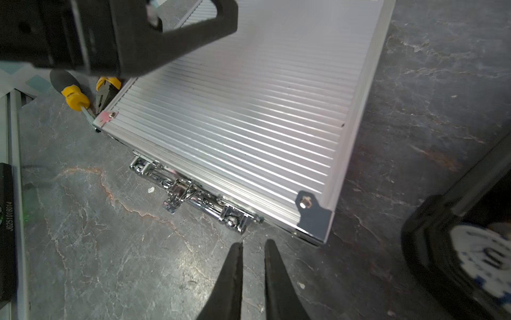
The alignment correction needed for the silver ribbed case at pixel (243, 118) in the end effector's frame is zero inches to the left and two inches up.
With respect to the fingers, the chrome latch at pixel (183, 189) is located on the left.
